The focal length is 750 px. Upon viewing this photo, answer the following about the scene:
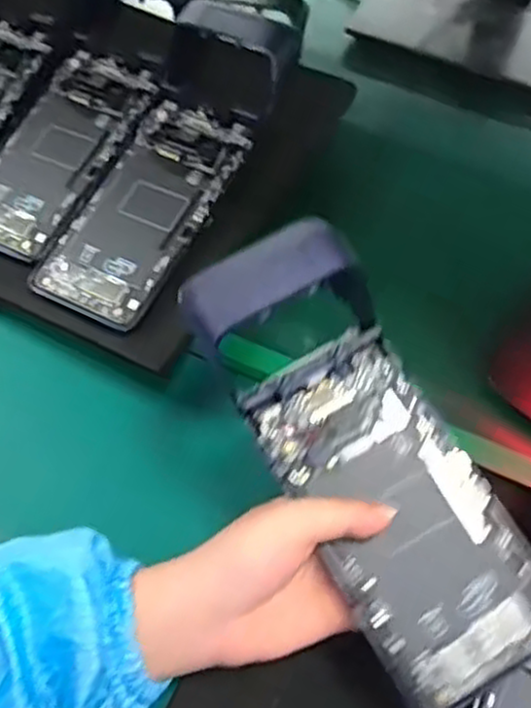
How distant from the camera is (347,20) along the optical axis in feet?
2.117

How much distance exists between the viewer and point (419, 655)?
317mm

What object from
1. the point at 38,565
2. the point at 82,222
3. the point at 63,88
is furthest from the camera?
the point at 63,88

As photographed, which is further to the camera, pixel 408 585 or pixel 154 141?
pixel 154 141

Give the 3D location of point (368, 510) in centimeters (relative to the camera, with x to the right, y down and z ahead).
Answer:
(4.5, 6.8, 32.2)

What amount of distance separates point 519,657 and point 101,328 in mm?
288

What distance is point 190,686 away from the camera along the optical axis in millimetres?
370

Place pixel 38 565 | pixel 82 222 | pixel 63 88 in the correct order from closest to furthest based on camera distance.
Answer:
1. pixel 38 565
2. pixel 82 222
3. pixel 63 88

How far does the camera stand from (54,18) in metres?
0.557

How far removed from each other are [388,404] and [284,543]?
0.275 feet

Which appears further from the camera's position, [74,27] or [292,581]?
[74,27]

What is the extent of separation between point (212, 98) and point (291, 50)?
2.29 inches

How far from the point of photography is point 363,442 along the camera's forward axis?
34.7cm

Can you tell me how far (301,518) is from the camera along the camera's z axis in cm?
32.1

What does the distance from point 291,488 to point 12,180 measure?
0.987 ft

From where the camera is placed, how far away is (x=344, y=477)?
1.126ft

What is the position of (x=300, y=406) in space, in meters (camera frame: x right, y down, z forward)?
(0.017, 0.025, 0.356)

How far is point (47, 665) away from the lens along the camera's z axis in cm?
31.9

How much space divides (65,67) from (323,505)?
1.263ft

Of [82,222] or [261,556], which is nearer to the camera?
[261,556]

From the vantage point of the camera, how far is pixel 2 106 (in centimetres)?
54.3

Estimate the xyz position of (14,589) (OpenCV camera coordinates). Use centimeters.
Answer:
(-10.8, 10.2, 31.7)

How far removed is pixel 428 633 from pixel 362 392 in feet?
0.374
